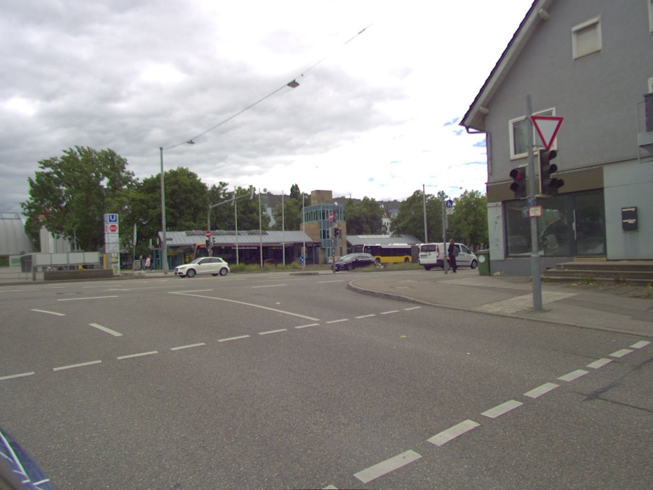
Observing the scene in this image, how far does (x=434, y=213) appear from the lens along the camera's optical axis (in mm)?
73655

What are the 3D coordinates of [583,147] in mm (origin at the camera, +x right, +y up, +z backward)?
(8523, 3151, -13381)

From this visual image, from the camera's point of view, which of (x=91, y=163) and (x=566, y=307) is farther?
(x=91, y=163)

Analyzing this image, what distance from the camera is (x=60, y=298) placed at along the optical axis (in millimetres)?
11461

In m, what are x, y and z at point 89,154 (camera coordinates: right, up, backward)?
(-38.98, 14.55, -67.52)

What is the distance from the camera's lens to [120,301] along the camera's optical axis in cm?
1040

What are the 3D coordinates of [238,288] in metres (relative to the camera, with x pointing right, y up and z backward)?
(-3.00, -1.44, -13.91)

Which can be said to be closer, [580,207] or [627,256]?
[627,256]

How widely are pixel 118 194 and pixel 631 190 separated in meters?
68.0

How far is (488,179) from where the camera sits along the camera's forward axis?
632 inches

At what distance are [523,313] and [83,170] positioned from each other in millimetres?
74029

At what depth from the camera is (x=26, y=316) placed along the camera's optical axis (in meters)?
8.27

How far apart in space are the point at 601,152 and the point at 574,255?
11.0ft

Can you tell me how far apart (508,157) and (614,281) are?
20.1 ft

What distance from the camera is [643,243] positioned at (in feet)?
39.8

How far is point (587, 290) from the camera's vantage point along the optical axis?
994cm

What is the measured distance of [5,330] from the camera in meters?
6.95

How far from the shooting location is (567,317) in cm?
691

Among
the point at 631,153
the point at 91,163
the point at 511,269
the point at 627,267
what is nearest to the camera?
the point at 627,267

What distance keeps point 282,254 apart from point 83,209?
156 feet

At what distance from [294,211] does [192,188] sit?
20.8 m

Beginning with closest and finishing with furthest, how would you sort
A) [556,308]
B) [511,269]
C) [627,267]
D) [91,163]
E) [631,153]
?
[556,308] < [627,267] < [631,153] < [511,269] < [91,163]

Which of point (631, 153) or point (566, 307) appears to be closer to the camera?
point (566, 307)
